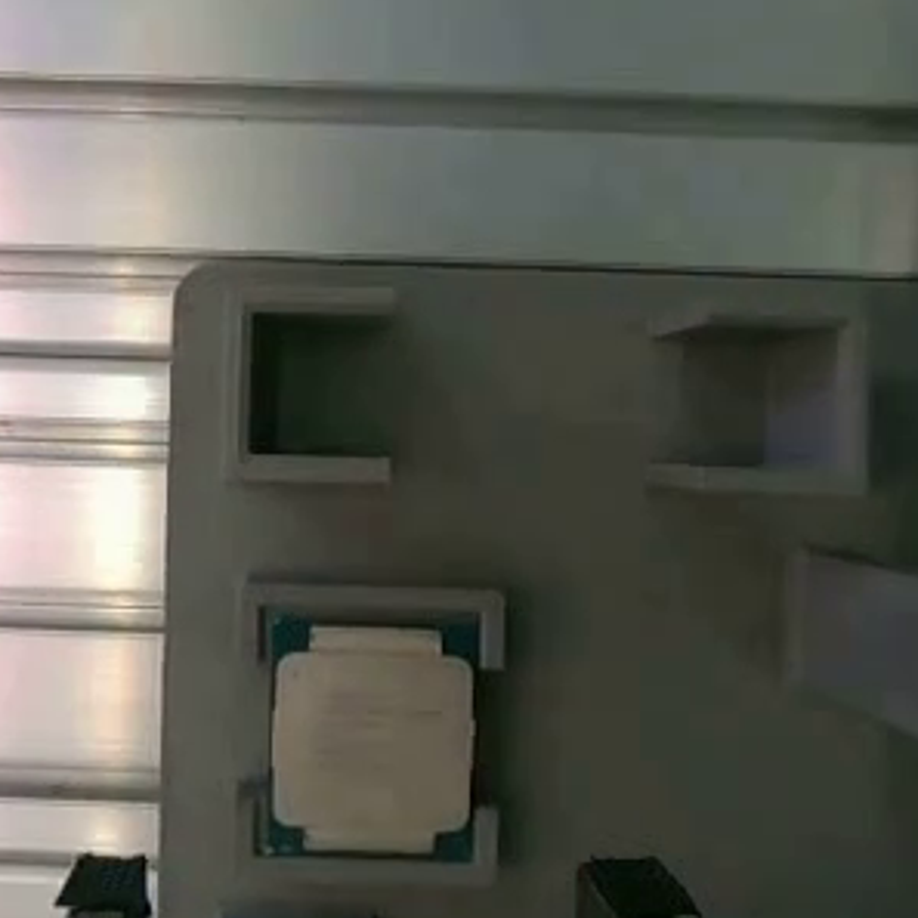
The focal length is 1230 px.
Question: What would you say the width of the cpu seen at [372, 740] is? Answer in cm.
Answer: 4.4 cm

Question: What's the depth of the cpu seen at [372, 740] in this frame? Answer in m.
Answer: 0.262 m

